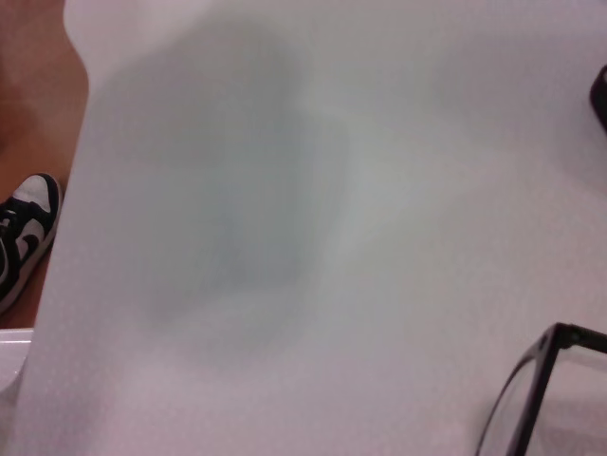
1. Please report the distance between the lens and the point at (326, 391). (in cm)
about 22.6 cm
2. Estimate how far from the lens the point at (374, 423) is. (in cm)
about 22.1 cm
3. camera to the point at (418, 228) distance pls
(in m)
about 0.254 m
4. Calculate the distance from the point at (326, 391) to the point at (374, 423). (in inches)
about 0.8 in
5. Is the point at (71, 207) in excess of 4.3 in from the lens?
yes
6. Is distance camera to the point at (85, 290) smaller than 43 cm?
yes
